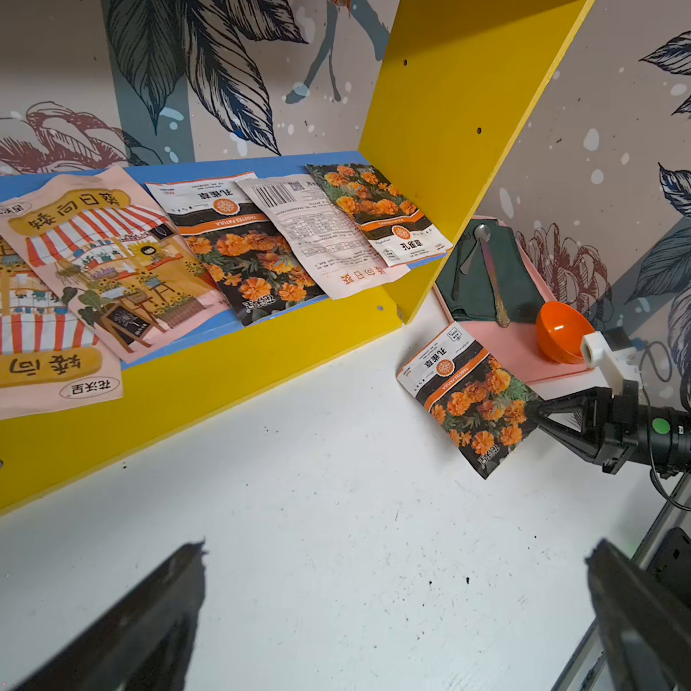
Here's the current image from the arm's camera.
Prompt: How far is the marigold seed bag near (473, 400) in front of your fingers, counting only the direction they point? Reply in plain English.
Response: The fingertips would draw level with the marigold seed bag near (473, 400) after a forward move of 33.2 cm.

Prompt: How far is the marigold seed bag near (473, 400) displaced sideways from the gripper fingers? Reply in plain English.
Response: Lining my fingers up with the marigold seed bag near (473, 400) takes a sideways move of 9.3 cm right.

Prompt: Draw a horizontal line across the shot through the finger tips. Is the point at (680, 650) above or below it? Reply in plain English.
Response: In the shot, the point at (680, 650) is below the finger tips.

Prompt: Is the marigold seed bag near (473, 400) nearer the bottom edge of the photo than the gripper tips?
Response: No.

